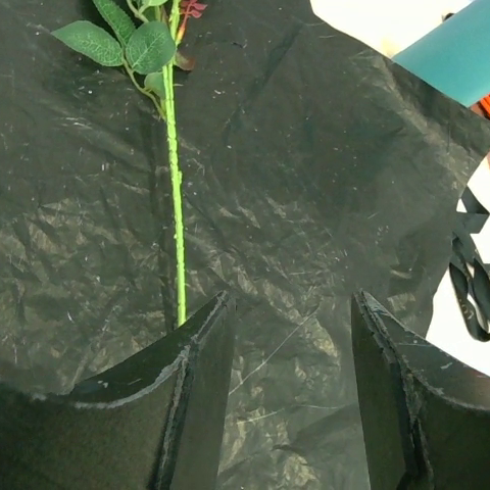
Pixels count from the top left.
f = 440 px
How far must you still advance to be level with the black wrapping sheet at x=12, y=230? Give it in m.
The black wrapping sheet at x=12, y=230 is 0.081 m ahead.
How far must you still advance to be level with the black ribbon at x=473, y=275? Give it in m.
The black ribbon at x=473, y=275 is 0.222 m ahead.
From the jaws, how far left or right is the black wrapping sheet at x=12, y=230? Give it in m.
0.155 m left, roughly.
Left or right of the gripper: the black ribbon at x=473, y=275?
The answer is right.
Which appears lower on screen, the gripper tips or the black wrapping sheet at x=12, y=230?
The gripper tips are lower in the picture.
